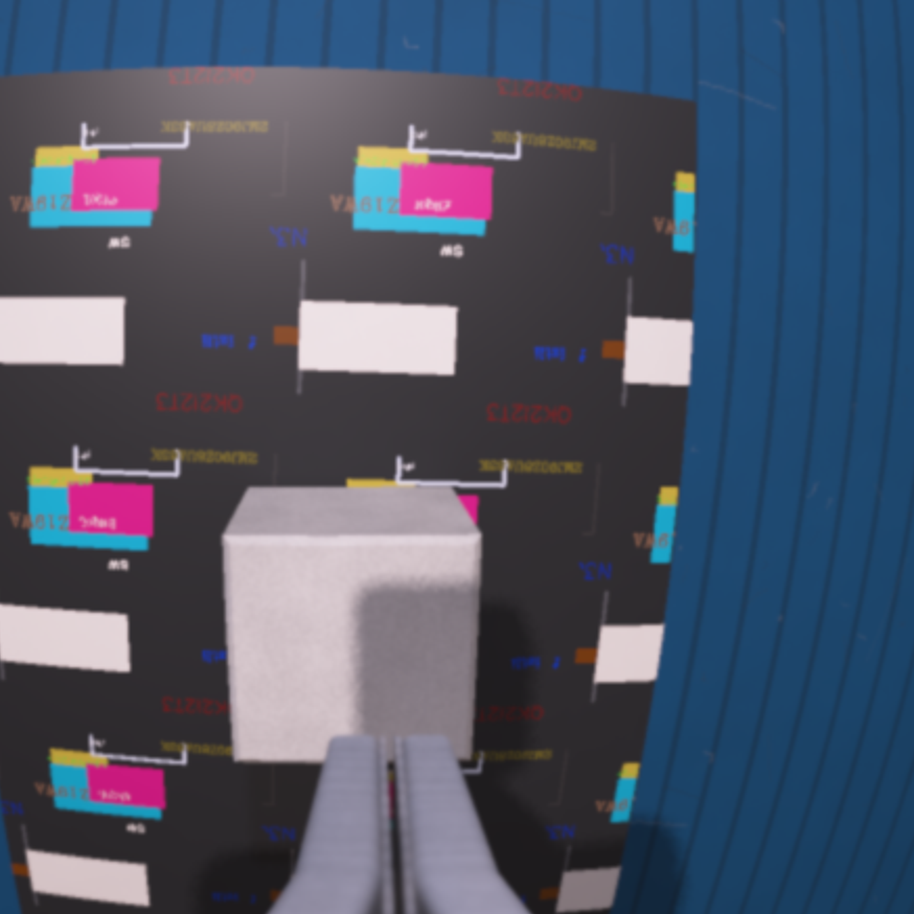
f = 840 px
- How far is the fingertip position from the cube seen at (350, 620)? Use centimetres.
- approximately 6 centimetres
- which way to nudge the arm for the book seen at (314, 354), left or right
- left
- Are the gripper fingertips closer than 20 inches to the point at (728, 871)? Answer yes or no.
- yes
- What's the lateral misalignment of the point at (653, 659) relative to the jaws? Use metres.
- 0.07 metres right
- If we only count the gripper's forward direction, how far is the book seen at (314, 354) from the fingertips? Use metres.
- approximately 0.10 metres
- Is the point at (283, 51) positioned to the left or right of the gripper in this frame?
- left
